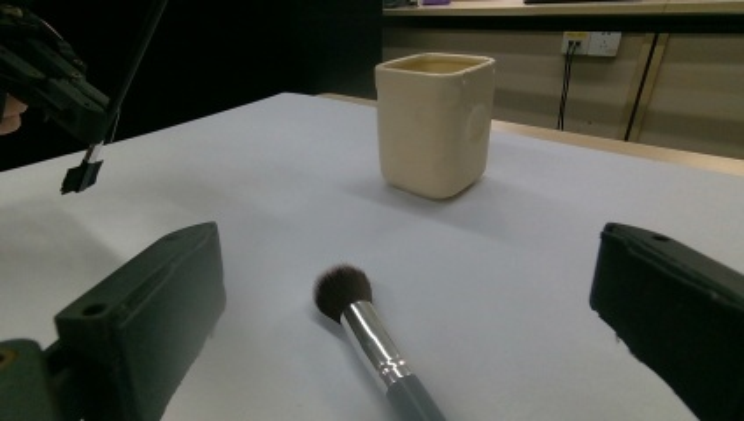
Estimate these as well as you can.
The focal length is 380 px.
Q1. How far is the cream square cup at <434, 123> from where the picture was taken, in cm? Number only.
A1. 29.3

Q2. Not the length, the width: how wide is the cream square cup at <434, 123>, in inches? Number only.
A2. 3.8

